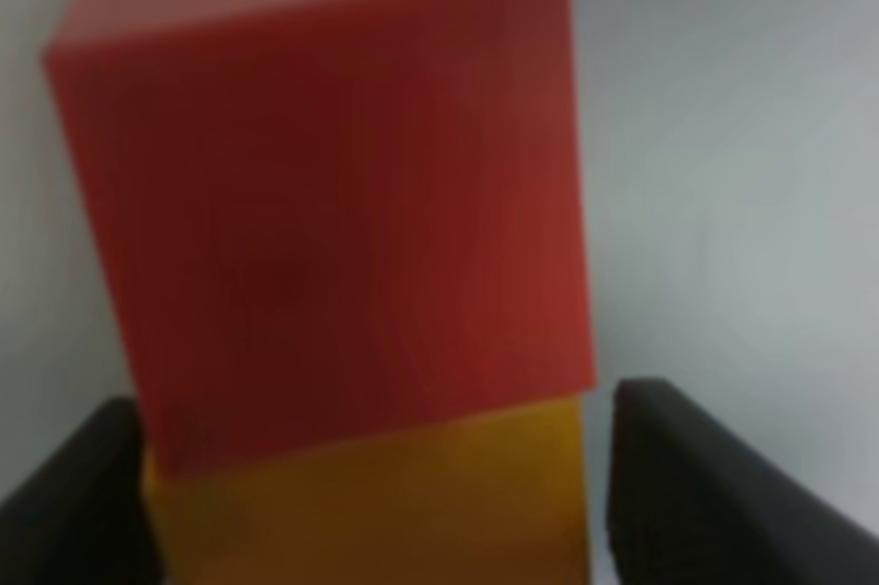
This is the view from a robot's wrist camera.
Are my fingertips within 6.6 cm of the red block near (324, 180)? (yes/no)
yes
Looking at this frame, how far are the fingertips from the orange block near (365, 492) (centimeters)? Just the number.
1.5
